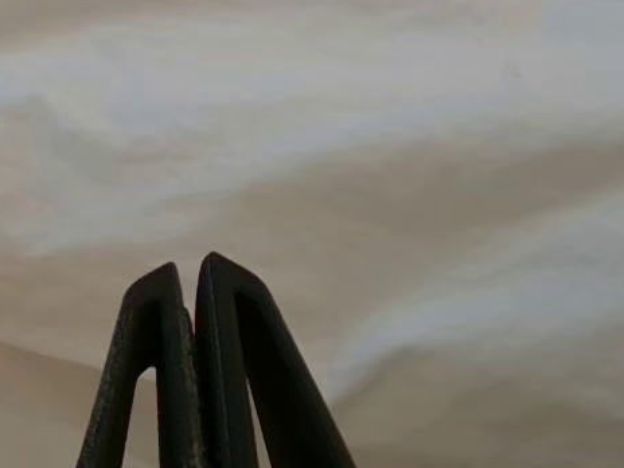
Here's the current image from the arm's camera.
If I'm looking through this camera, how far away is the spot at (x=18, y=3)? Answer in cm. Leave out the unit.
32.8

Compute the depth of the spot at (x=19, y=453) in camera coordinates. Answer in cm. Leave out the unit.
40.8

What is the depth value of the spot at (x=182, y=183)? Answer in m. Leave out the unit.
0.305

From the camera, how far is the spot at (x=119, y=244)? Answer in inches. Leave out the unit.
11.9

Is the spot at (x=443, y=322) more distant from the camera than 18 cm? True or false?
true

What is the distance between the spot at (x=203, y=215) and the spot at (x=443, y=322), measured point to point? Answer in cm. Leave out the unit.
8.9

